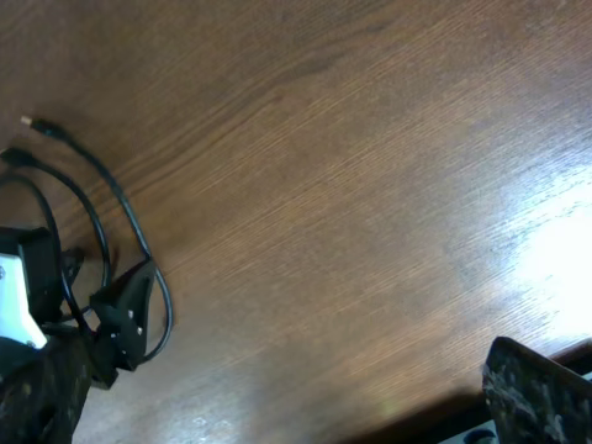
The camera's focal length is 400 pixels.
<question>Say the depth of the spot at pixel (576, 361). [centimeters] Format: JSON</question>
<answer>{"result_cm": 34.7}</answer>
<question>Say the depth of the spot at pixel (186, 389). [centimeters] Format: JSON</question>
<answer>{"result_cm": 39.2}</answer>
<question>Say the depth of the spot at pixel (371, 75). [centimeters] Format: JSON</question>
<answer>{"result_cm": 30.9}</answer>
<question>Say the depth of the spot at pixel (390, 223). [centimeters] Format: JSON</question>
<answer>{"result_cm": 33.5}</answer>
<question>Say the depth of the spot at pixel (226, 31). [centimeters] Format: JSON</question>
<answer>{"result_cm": 31.2}</answer>
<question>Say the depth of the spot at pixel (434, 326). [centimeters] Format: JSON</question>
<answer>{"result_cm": 35.2}</answer>
